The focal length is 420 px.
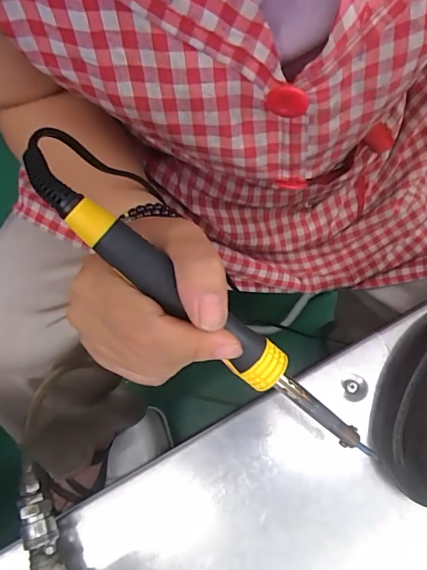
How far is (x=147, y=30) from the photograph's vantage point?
0.231 meters

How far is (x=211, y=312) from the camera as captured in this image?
0.599ft

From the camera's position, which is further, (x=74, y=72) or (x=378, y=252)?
(x=378, y=252)

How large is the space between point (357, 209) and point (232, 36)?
0.309 meters

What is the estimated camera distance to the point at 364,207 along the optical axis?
494mm

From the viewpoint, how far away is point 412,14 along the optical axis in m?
0.227

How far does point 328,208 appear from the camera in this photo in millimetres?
492

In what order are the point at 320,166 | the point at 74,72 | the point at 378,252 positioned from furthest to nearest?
the point at 378,252 → the point at 320,166 → the point at 74,72

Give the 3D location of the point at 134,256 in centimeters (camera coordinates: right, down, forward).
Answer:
(-3.3, -1.2, 18.6)

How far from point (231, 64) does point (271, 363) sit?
6.61 inches

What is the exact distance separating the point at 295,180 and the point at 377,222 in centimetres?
21.6

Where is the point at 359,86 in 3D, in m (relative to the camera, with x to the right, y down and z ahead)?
(0.089, -0.119, 0.257)

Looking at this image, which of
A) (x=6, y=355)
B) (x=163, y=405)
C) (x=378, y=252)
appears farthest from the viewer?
(x=163, y=405)

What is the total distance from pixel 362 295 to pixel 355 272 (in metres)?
0.114

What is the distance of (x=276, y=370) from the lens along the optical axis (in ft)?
0.679

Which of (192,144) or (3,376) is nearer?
(192,144)

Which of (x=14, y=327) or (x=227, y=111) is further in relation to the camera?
(x=14, y=327)

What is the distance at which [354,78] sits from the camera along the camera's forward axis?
9.94 inches

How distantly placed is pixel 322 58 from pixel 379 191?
0.298 meters

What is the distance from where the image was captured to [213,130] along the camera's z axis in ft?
0.894

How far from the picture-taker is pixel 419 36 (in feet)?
0.774

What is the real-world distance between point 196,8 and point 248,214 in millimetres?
259

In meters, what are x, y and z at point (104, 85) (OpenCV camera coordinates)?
(-0.059, -0.110, 0.248)
